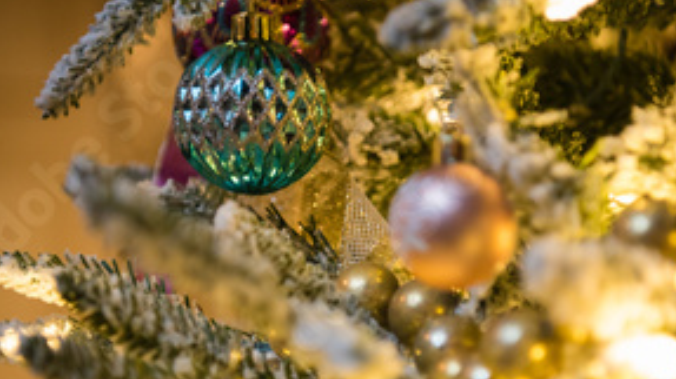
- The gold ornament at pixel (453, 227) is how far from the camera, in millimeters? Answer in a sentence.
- From the lens, the gold ornament at pixel (453, 227) is about 509 mm away.
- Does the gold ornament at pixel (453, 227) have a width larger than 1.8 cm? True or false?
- true
